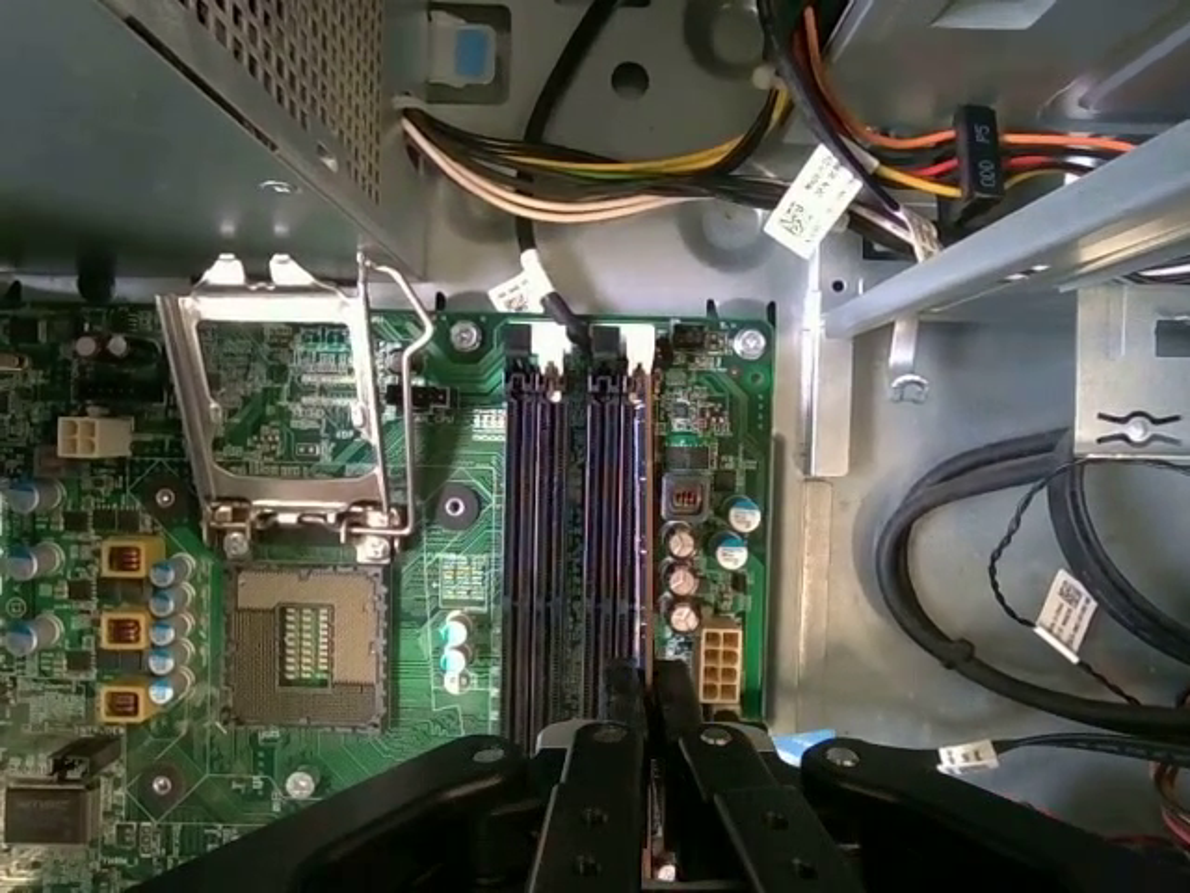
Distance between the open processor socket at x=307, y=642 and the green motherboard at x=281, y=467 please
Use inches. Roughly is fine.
Close to 2 in.
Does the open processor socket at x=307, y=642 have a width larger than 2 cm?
yes
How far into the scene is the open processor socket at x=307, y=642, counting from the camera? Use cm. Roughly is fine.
It's about 19 cm away.
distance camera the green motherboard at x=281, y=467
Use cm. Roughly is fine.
I'd estimate 19 cm.
